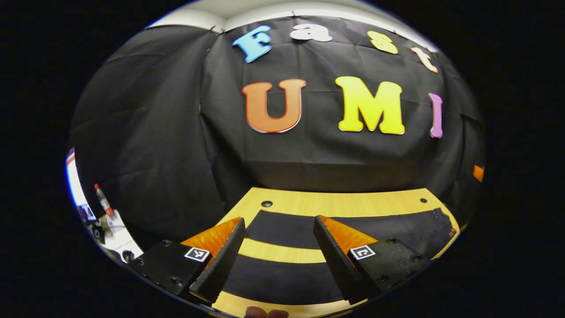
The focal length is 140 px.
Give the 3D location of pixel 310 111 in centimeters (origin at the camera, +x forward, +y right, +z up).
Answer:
(65.5, 14.5, 27.9)

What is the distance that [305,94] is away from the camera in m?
0.642

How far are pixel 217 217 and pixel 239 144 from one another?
60.7 centimetres

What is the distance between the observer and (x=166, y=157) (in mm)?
587

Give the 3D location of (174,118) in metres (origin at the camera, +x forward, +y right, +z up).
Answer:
(0.600, -0.608, 0.276)

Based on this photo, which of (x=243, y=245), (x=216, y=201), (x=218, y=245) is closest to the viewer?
(x=218, y=245)

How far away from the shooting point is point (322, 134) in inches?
25.83

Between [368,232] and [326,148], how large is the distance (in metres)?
0.472

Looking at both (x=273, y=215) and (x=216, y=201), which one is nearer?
(x=273, y=215)

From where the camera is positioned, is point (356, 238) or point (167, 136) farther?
point (167, 136)

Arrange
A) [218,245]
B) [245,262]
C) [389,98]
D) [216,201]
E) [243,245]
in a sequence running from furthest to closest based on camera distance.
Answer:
[216,201] > [389,98] > [243,245] > [245,262] > [218,245]

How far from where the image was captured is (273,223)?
0.483 meters

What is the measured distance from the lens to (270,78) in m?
0.673

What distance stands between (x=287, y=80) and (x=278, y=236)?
32.41 inches

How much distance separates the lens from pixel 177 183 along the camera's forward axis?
25.64 inches

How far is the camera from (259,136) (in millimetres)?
730

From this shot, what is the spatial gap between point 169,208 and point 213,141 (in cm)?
56.3

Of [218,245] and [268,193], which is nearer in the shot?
[218,245]

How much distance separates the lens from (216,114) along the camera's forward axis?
76.7cm

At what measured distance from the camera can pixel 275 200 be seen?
670 mm

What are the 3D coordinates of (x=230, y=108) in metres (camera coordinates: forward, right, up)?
(0.755, -0.308, 0.359)

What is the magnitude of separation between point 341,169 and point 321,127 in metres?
0.257

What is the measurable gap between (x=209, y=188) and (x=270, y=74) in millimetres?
886
